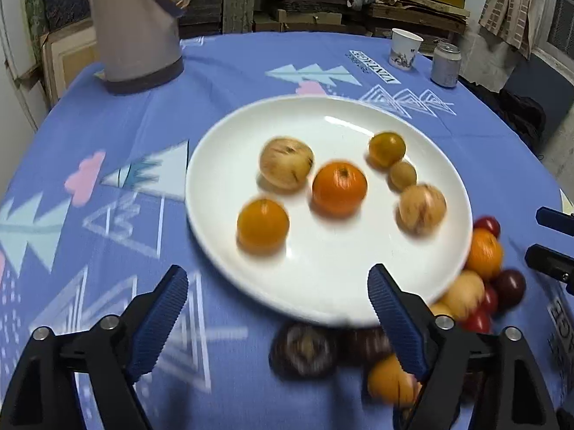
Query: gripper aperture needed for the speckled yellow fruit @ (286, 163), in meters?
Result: 0.045 m
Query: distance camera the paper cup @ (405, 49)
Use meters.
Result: 0.464 m
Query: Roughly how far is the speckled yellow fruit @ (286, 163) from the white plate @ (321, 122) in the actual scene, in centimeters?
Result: 11.2 cm
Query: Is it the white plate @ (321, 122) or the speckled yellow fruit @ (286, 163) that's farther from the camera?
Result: the white plate
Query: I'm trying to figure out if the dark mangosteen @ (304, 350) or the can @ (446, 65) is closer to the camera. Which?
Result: the dark mangosteen
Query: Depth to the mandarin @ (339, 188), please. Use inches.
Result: 7.9 in
